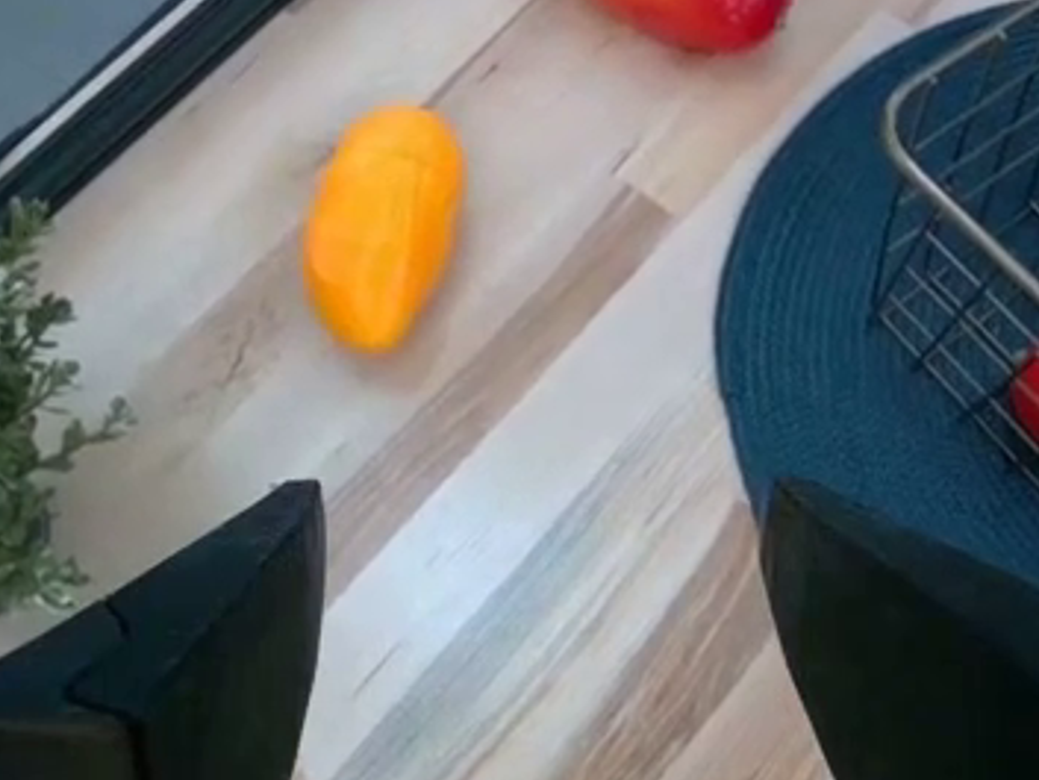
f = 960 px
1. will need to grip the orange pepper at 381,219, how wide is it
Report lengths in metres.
about 0.060 metres
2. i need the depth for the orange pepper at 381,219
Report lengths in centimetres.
about 37.7 centimetres
